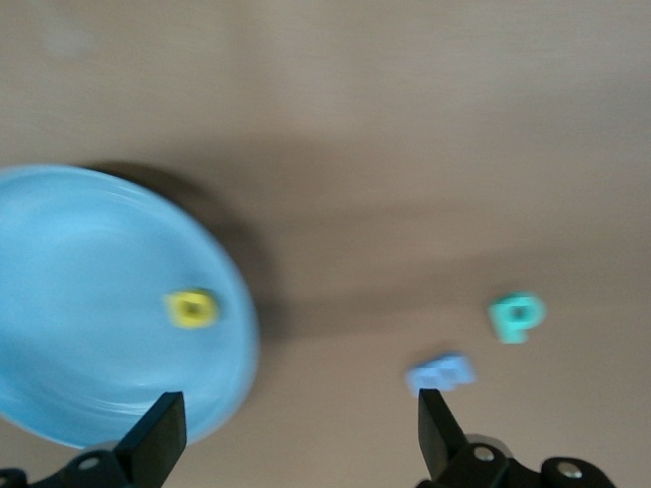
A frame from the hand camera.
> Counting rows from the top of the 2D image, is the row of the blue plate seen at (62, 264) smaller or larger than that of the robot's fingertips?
smaller
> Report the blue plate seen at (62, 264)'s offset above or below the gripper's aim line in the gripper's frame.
up: 4.5 centimeters
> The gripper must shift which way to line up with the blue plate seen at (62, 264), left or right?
left
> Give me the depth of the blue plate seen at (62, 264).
24.3 centimeters
